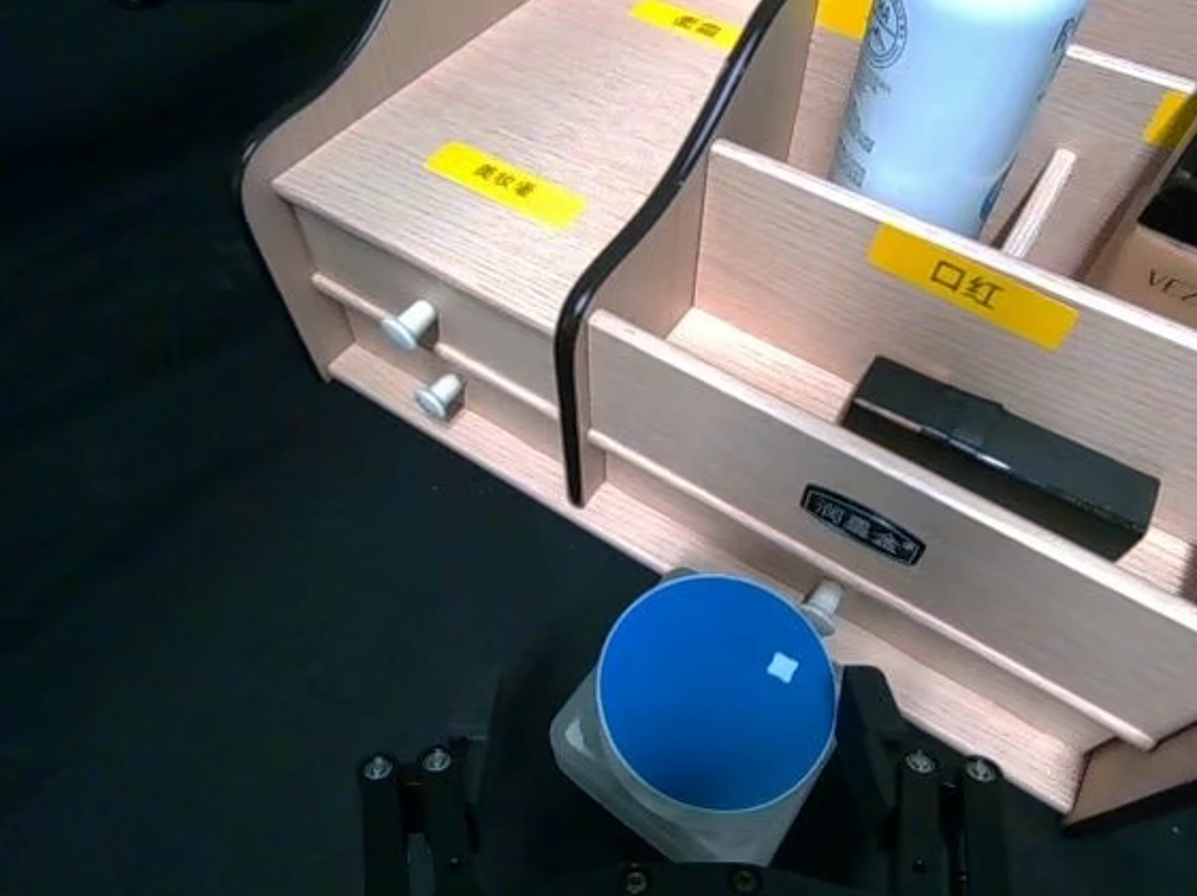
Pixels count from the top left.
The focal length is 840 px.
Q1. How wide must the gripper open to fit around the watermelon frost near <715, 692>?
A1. 5.3 centimeters

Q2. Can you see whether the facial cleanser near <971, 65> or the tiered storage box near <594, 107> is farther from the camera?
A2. the tiered storage box

